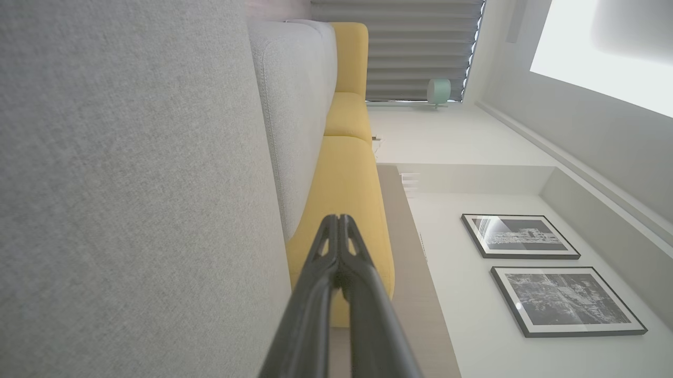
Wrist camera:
Prompt: Less than 36 centimeters between the lens and point (150, 211)? (yes/no)
Response: Yes

Prompt: What's the distance between point (591, 319) and point (491, 242)? Answer in a sentence.
Response: I get 60.3 centimeters.

Prompt: How far back from the lens is point (294, 251)? Tell me briefly.
Response: Close to 83.1 centimeters.

Prompt: What depth does the camera see point (70, 222) at? Answer in a sentence.
Response: The camera is 11.3 centimeters from point (70, 222).

Prompt: Is point (180, 202) nearer than 7 centimeters to the camera or not? (yes/no)
Response: No

Prompt: If you measured from the camera, how much farther would point (591, 319) be than point (172, 71)? Tell me briefly.
Response: Roughly 100.6 centimeters farther from the camera.

Prompt: Please estimate how far point (180, 202) lies from point (70, 222). Tell me briefly.
Response: Just about 7.4 centimeters.

Prompt: Say the depth of point (491, 242). Tell me briefly.
Response: 164.3 centimeters from the camera.

